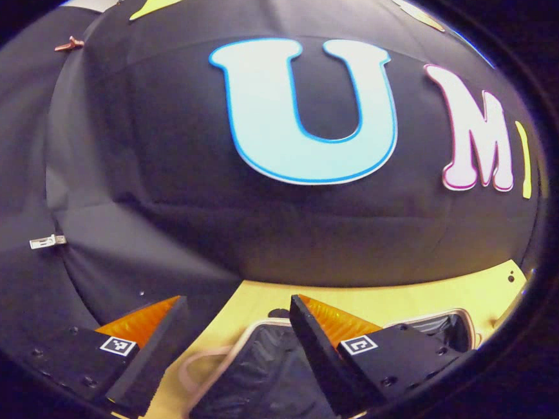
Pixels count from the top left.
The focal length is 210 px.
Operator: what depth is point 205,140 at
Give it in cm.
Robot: 34.1 centimetres
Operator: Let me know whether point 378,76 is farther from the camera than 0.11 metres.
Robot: Yes
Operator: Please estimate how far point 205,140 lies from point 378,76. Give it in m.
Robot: 0.354 metres
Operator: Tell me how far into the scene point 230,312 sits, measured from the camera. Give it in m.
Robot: 0.465 metres
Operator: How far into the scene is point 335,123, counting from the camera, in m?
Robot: 0.306 metres
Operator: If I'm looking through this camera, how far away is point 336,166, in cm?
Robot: 33.2 centimetres
